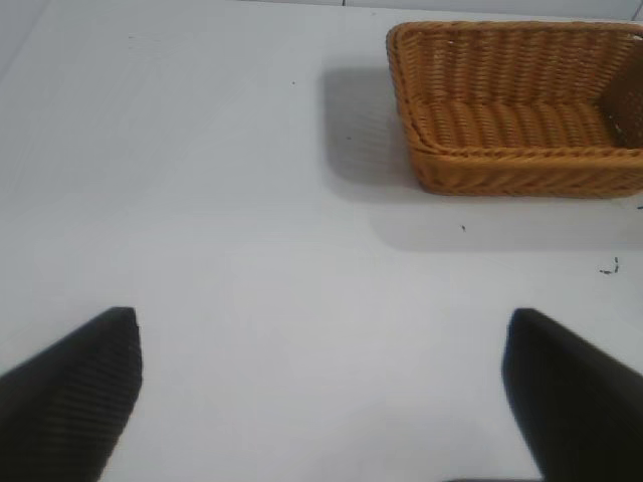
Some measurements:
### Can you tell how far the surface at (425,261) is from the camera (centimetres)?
40.3 centimetres.

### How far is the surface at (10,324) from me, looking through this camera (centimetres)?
36.1 centimetres.

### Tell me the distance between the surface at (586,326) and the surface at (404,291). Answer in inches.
5.2 inches.

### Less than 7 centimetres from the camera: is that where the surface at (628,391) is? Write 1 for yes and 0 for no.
0

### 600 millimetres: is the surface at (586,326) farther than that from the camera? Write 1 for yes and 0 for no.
0

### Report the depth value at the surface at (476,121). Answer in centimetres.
49.3 centimetres.

